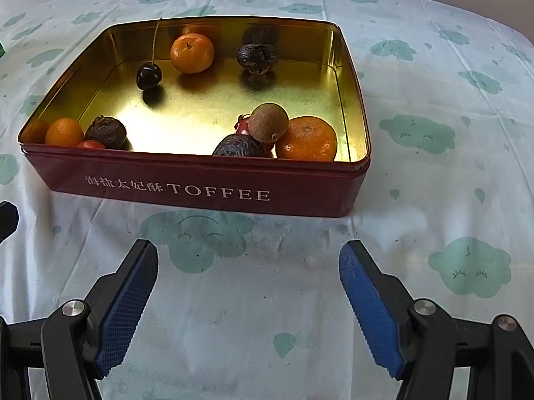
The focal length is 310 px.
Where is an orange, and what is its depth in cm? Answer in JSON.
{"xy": [191, 53], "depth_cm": 27.2}
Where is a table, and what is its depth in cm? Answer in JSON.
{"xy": [477, 102], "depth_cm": 26.5}
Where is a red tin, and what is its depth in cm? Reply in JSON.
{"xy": [198, 192], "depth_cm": 18.4}
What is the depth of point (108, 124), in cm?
22.5
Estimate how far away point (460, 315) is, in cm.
14.0
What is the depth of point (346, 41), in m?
0.337
